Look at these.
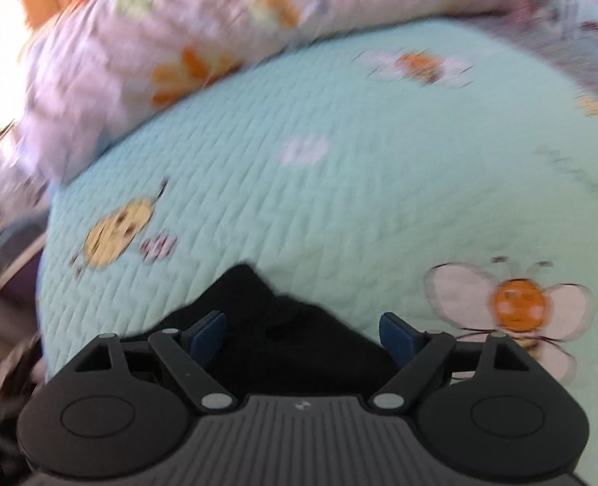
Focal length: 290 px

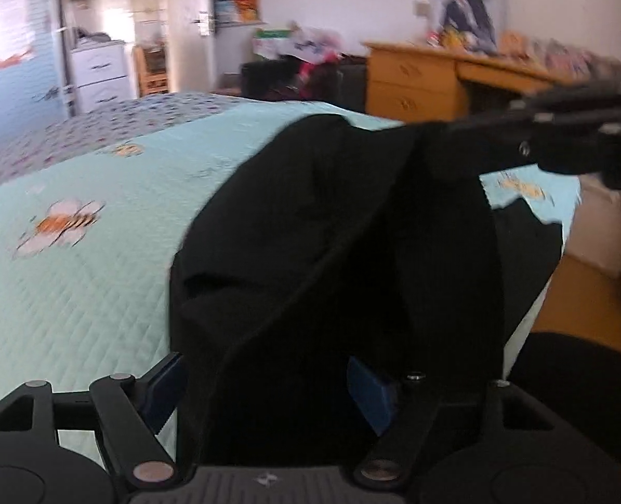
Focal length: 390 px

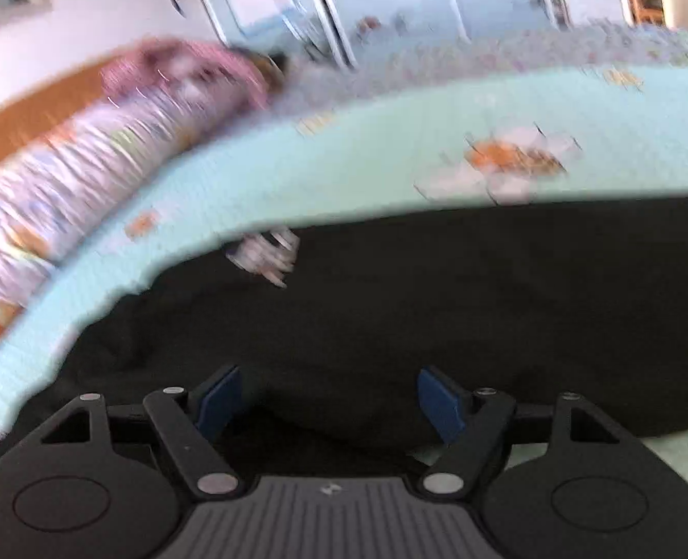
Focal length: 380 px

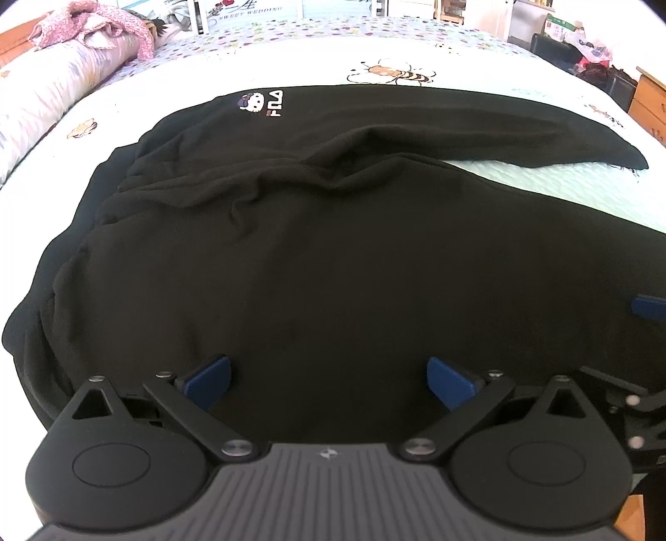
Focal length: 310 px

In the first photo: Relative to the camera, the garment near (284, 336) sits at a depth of 5.8 in.
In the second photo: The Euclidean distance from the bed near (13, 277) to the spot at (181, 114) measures 35.2 in.
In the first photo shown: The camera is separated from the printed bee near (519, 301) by 6.1 in.
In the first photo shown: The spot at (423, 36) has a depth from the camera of 17.3 in.
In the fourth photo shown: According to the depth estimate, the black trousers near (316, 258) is 6.8 in from the camera.
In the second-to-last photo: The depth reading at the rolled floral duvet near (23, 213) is 21.1 in.
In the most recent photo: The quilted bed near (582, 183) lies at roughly 9.2 in from the camera.
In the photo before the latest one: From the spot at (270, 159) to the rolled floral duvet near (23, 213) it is 19.7 in.
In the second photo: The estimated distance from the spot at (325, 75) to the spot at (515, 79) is 34.2 in.
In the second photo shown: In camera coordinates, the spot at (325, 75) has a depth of 65.5 in.
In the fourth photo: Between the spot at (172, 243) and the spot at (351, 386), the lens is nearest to the spot at (351, 386).
